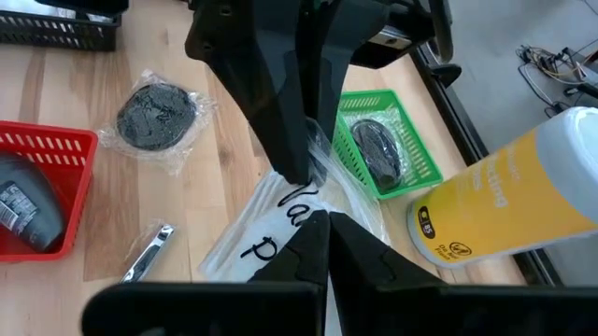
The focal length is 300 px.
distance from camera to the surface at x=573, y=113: 25.5 centimeters
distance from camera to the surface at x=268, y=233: 13.2 centimeters
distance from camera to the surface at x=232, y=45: 12.6 centimeters
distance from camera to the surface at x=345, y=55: 12.8 centimeters
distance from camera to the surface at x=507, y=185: 28.0 centimeters
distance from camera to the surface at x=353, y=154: 37.6 centimeters
